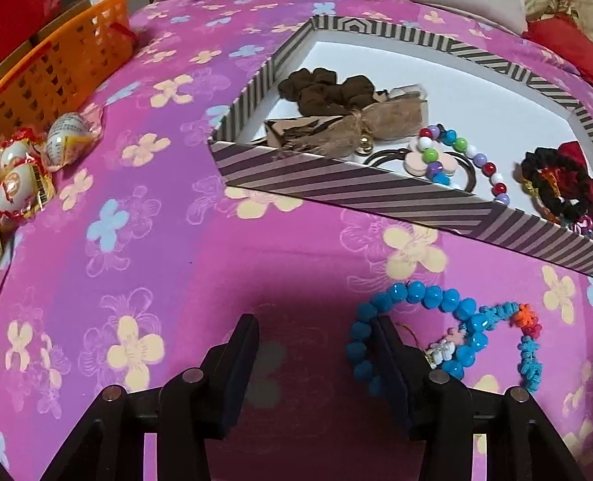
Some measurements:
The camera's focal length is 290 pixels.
> Tell me the distance between the box near (364, 194) and the bed near (133, 231). A rough figure will do. Don't use digits.
Fourteen centimetres.
> Tell me the distance between the surface at (458, 347) and the surface at (413, 231). A rough figure will do. Don't use digits.
Seven centimetres.
> Tell me the distance between the surface at (361, 244) and the surface at (230, 402). A rough figure will do. Don't use digits.
Ten centimetres.
> Tell me the distance between the surface at (331, 192) and the surface at (187, 307). A rough figure will do. Don't use digits.
Nine centimetres.
> The box near (364, 194) and the bed near (133, 231): which one is nearer to the camera?
The box.
> Is the surface at (187, 307) or is the surface at (230, 402) the farther one from the camera?
The surface at (187, 307).
> distance from camera to the surface at (458, 347)? A rough figure will do. Don't use digits.
Eleven centimetres.
> What's the distance to the surface at (320, 171) from the camera position? A rough figure will do. Don't use digits.
Thirteen centimetres.
